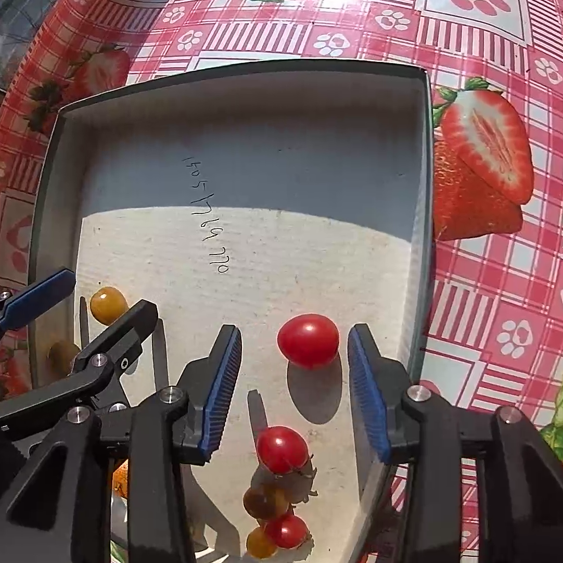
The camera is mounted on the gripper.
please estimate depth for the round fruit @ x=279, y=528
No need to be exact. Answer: 12 cm
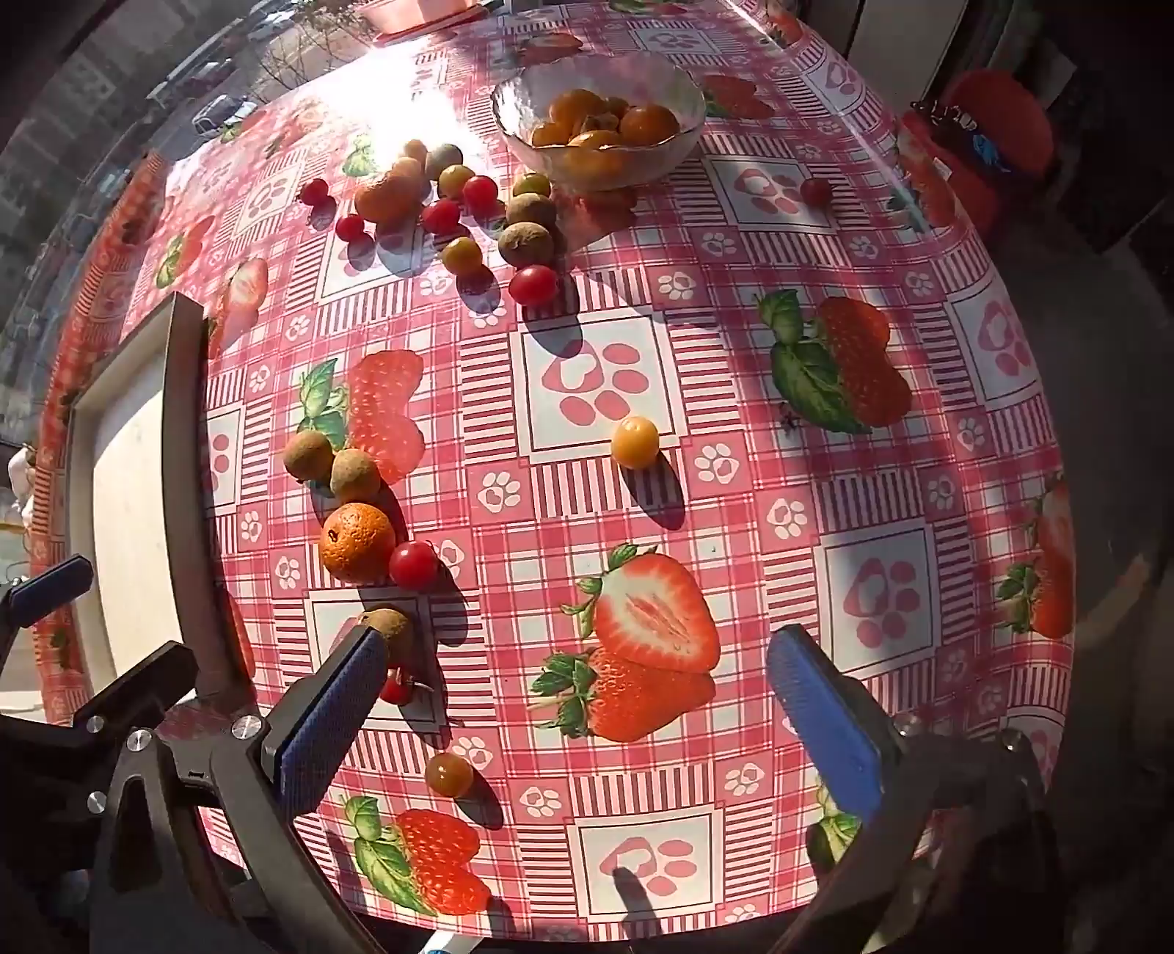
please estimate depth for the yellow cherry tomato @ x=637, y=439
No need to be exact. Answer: 18 cm
